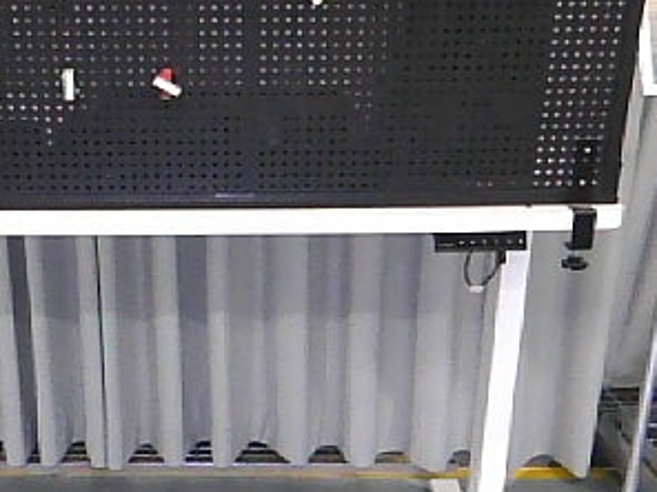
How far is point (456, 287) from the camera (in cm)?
227.5
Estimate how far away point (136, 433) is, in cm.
248.3
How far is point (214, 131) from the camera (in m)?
1.463
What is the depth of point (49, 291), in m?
2.283
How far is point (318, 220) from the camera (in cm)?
149.4
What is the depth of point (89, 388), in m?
2.372
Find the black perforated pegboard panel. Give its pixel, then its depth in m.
(89, 29), 1.385 m
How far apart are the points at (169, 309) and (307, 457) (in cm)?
46.4
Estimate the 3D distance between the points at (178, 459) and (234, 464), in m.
0.127
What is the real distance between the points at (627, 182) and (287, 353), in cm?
76.8
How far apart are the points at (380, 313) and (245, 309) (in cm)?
28.7
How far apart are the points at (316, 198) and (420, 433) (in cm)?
100.3
